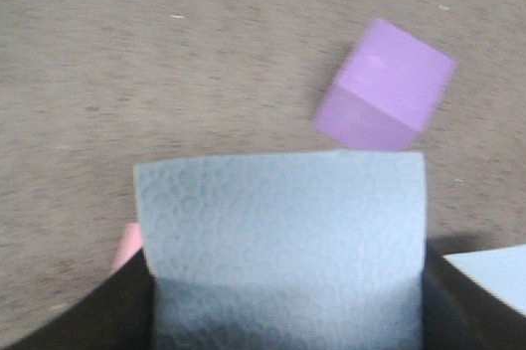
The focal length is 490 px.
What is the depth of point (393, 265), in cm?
9.6
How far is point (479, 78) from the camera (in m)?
0.39
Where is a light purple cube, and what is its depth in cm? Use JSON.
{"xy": [385, 94], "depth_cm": 29.1}
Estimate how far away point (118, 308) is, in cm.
8.3
